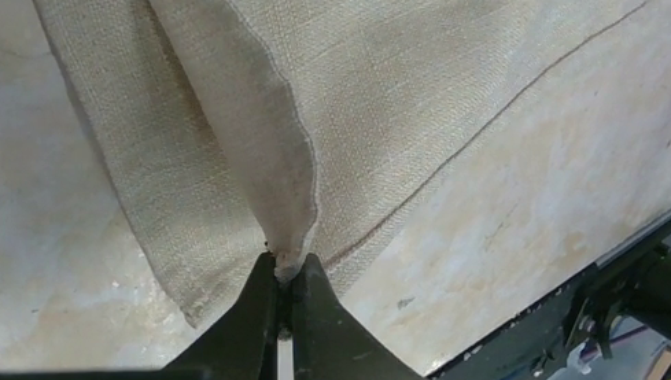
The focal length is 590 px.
Which sits in front relative to the camera, the point at (216, 166) or the point at (471, 70)?
a. the point at (216, 166) b. the point at (471, 70)
a

Does the point at (213, 251) lie farther from the camera than the point at (67, 240)?
a. Yes b. No
a

How far would I have to move to get from the point at (207, 286) to the point at (412, 61) in a straight line?
a. 4 inches b. 2 inches c. 18 inches d. 8 inches
a

Between the point at (347, 302) and the point at (207, 286), which is at greater depth?
a. the point at (347, 302) b. the point at (207, 286)
a

Range to the point at (412, 61)?
a. 5 inches b. 8 inches
b

